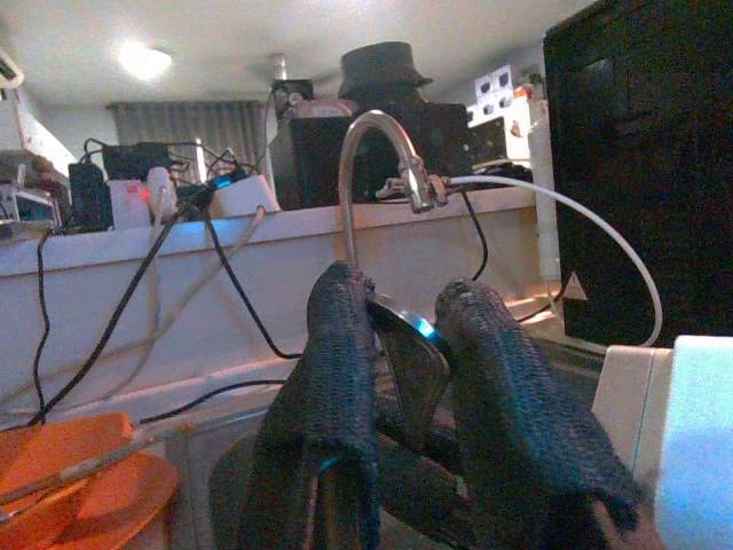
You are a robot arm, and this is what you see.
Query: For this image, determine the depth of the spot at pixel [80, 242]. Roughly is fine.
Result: approximately 50 centimetres
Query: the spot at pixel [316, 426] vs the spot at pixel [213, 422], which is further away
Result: the spot at pixel [213, 422]
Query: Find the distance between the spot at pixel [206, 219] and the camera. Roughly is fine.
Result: approximately 55 centimetres
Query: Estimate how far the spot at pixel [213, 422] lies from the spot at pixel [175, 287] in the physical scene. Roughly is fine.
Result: approximately 17 centimetres
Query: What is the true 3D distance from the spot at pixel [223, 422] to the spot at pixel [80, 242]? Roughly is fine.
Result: approximately 26 centimetres
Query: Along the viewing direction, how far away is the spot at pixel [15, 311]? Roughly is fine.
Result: approximately 49 centimetres
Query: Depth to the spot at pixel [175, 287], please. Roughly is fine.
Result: approximately 55 centimetres
